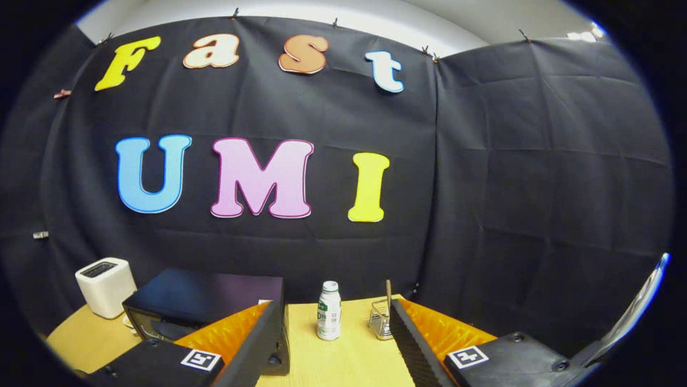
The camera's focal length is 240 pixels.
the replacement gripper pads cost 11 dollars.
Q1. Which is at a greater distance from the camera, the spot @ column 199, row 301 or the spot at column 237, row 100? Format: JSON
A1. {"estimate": "spot at column 237, row 100"}

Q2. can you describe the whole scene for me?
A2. a two-fingered gripper with orange and black jaws points at a light wooden table holding a white bottle, a small metal holder, a dark box-shaped thing and a white device. behind it hangs a black curtain with colourful letters spelling out "fast umi".

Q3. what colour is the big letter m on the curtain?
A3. light purple

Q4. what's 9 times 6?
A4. 9 times 6 is 54.

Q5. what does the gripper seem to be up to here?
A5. it looks like the open gripper is facing a table with a few items on it, maybe about to reach for something.

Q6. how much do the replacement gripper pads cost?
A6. 11 dollars

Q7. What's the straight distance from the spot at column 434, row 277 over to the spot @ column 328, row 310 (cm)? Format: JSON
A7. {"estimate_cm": 74.2}

